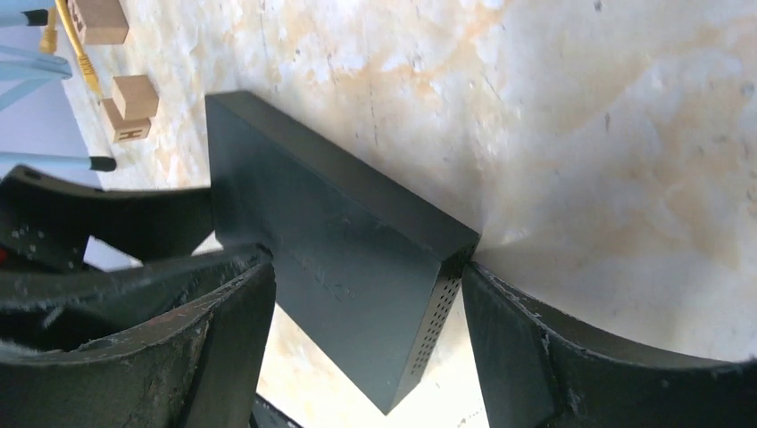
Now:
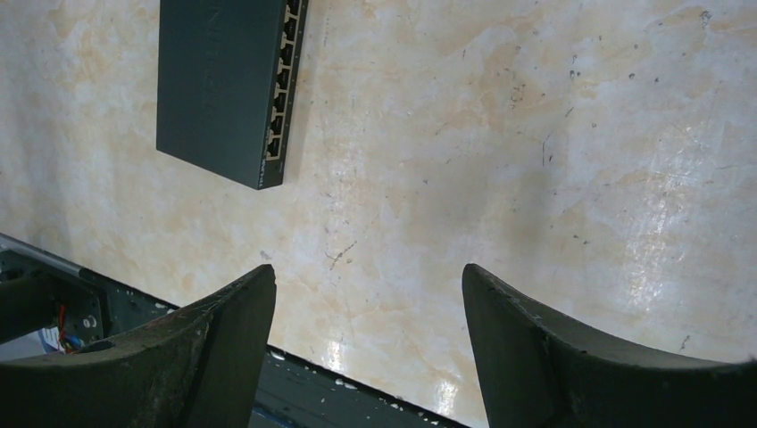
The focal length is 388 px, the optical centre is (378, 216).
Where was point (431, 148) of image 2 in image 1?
[576, 290]
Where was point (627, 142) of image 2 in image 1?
out of view
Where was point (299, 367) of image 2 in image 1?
out of view
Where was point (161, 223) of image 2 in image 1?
[272, 345]
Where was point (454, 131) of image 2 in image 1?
[618, 263]
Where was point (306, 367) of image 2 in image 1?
out of view
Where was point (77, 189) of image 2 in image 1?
hidden
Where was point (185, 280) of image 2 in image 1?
[305, 406]
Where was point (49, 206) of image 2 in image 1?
hidden
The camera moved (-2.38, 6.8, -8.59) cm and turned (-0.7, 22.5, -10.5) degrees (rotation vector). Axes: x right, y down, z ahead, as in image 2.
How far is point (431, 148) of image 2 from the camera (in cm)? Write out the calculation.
In image 1: (576, 290)
Lens distortion: small
Without the rotation = (576, 290) rotated by (0.7, -22.5, 10.5) degrees = (395, 296)
Parallax in y = 296 − 148 = 148 px
Pixels from centre = 296 − 216 = 80 px
Depth = (focal length × move down − pixels from centre × move ahead) / parallax = (388 × 6.8 − 80 × (-8.59)) / 148 = (2638.4 − (-687.2)) / 148 = 3325.6 / 148 = 22.5 cm
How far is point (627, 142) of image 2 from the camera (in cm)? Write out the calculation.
In image 1: out of view, so can't triangulate
Estimated depth ≈ 18.2 cm
